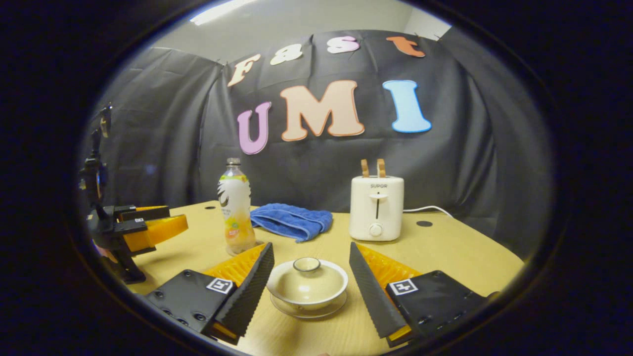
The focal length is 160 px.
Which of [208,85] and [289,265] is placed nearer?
[289,265]

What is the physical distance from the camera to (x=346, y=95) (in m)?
0.634

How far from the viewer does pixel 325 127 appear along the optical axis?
2.263 ft

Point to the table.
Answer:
[445, 257]

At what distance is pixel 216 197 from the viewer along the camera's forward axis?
0.940 meters

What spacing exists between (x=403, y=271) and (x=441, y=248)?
0.313 m

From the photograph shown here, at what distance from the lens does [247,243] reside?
285 millimetres

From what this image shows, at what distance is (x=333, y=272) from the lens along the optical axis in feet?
0.498

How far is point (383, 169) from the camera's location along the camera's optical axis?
436 mm

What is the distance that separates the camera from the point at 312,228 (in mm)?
419

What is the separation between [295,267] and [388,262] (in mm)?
95

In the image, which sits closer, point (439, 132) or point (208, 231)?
point (208, 231)

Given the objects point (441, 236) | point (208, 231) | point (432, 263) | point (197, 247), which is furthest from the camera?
point (208, 231)

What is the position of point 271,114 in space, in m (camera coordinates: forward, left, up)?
(0.777, 0.253, 0.416)

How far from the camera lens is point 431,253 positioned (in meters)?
0.249

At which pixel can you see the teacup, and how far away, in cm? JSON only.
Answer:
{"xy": [307, 287], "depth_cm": 12.6}

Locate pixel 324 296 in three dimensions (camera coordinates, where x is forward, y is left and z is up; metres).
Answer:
(0.116, -0.007, -0.127)

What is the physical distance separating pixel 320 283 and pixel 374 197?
0.847 feet

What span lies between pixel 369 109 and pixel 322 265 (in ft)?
2.301
